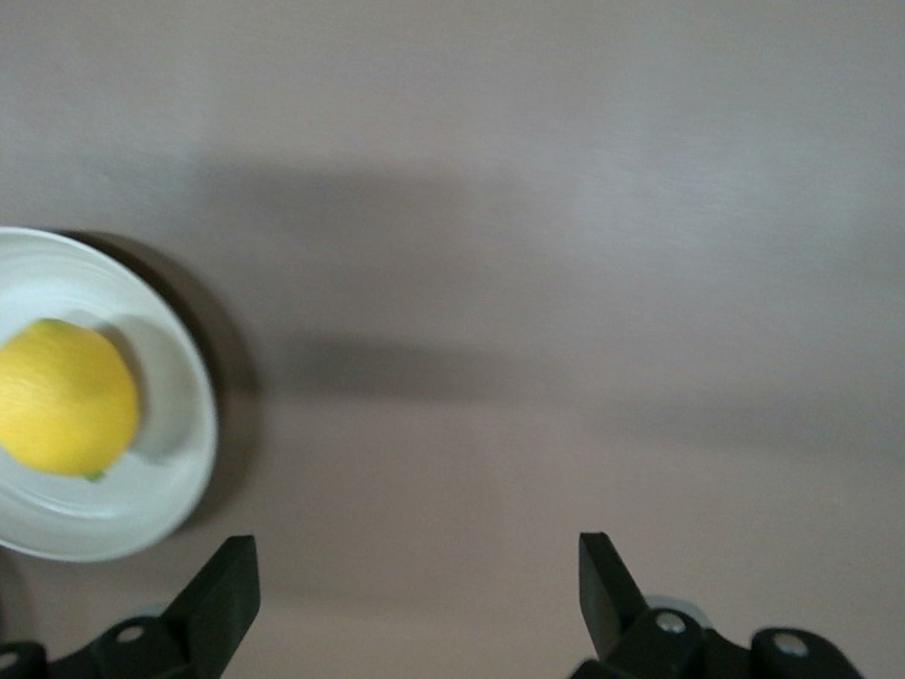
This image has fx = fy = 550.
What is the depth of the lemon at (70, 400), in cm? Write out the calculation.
Physical size ≈ 8.1 cm
Opposite edges: (70, 323), (70, 476)
Apparent size = 476 - 323 = 153 px
Distance = focal length × physical size / apparent size = 550 × 8.1 / 153 = 29.1 cm
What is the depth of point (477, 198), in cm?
28.8
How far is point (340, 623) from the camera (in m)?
0.363
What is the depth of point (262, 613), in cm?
36.6
